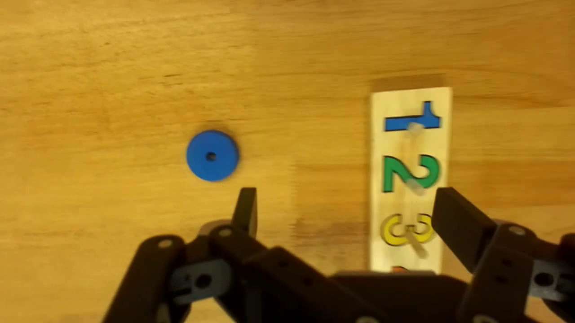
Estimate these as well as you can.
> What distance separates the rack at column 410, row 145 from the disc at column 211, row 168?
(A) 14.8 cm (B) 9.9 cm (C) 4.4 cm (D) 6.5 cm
A
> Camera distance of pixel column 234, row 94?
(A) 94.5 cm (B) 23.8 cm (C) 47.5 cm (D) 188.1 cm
B
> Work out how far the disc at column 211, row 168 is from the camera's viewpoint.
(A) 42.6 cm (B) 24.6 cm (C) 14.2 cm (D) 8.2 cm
B
